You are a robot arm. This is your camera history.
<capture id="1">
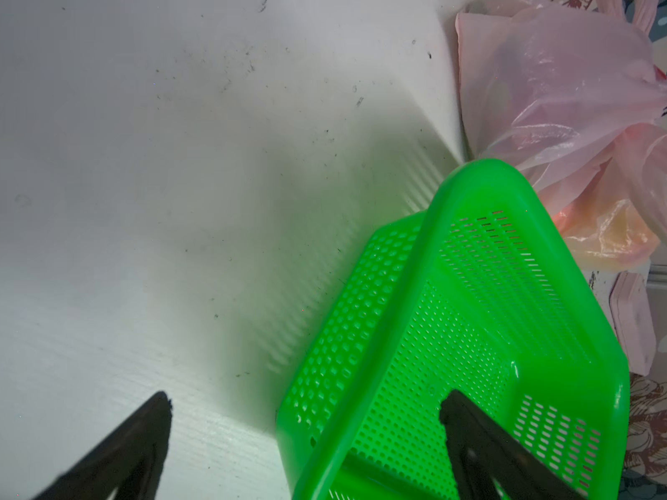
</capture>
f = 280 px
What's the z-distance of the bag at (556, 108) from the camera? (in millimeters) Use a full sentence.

The distance between the lens and the bag at (556, 108) is 256 mm.

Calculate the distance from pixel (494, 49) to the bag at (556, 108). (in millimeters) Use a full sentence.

The bag at (556, 108) lies at a distance from pixel (494, 49) of about 72 mm.

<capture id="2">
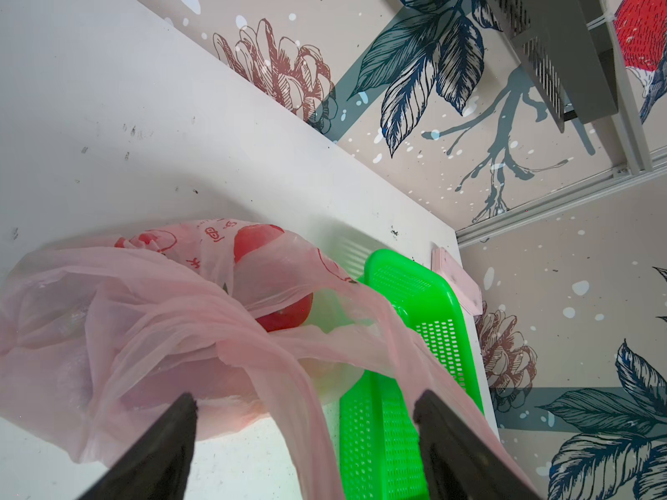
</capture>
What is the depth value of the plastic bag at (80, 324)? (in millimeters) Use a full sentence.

The plastic bag at (80, 324) appears at a camera distance of 209 mm.

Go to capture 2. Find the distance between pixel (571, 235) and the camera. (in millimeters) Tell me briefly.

In camera coordinates, pixel (571, 235) has a depth of 782 mm.

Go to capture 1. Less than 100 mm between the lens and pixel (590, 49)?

No.

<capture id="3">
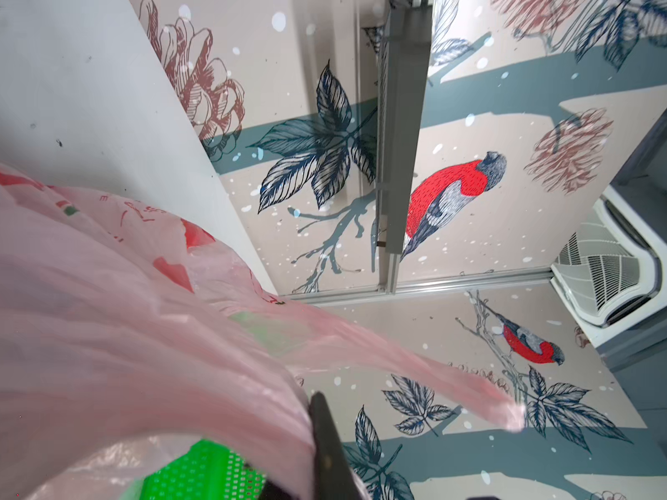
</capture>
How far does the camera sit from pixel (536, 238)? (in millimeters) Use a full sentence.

The estimated depth of pixel (536, 238) from the camera is 923 mm.

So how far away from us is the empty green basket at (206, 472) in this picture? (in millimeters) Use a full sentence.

From where the picture was taken, the empty green basket at (206, 472) is about 292 mm away.

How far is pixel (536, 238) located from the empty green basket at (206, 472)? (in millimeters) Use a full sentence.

The segment joining pixel (536, 238) and the empty green basket at (206, 472) has a length of 1010 mm.

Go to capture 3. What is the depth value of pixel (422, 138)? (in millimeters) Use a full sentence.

Relative to the camera, pixel (422, 138) sits at a depth of 625 mm.

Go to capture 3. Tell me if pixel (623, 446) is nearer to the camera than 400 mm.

No.

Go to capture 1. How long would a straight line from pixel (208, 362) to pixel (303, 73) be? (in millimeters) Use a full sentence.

A straight line from pixel (208, 362) to pixel (303, 73) would be 206 mm long.

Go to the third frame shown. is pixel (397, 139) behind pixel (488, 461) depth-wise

No.

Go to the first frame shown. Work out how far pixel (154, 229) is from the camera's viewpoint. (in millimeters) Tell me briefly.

The camera sees pixel (154, 229) at a depth of 159 mm.

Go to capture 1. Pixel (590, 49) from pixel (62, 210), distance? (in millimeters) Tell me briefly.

The Euclidean distance from pixel (590, 49) to pixel (62, 210) measures 392 mm.

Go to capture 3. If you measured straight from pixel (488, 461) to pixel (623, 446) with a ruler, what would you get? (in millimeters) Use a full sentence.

Taking depth into account, pixel (488, 461) and pixel (623, 446) are 305 mm apart.

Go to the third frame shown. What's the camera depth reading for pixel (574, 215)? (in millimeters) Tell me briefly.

The camera's distance to pixel (574, 215) comes out to 858 mm.

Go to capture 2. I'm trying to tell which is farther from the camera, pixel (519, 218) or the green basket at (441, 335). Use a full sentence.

As for pixel (519, 218) and the green basket at (441, 335), the farther away is pixel (519, 218).

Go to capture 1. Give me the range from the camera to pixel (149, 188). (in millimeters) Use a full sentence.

Relative to the camera, pixel (149, 188) sits at a depth of 156 mm.

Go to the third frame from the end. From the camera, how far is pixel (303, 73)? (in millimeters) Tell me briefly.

From the lens, pixel (303, 73) is about 209 mm away.

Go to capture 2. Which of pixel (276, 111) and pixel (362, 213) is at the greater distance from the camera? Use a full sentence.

Ranking pixel (276, 111) and pixel (362, 213) by depth, the farther comes out as pixel (362, 213).

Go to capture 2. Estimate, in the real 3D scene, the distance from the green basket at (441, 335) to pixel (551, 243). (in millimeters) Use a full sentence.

The 3D distance between the green basket at (441, 335) and pixel (551, 243) comes to 480 mm.

